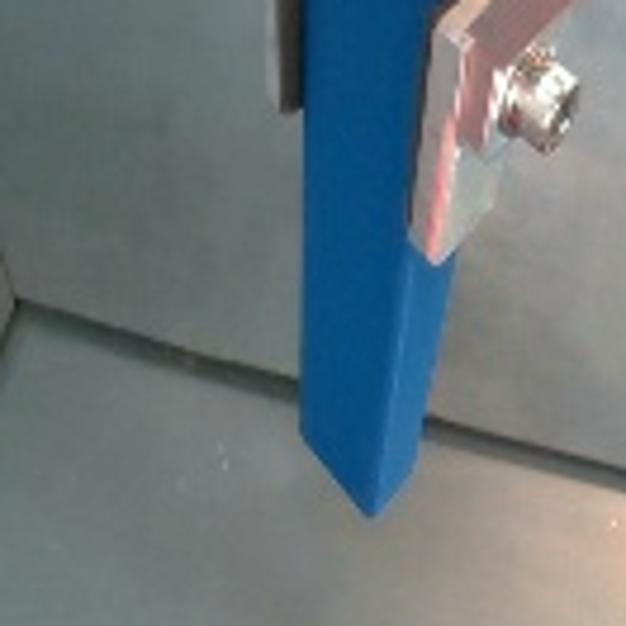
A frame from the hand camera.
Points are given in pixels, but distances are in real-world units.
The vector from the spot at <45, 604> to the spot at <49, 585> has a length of 0.7 centimeters.
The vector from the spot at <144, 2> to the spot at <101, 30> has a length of 2.6 centimeters.
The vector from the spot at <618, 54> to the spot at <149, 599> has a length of 30.4 centimeters.
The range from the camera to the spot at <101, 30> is 39.0 centimeters.
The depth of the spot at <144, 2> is 38.5 centimeters.
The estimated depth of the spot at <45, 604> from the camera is 35.2 centimeters.
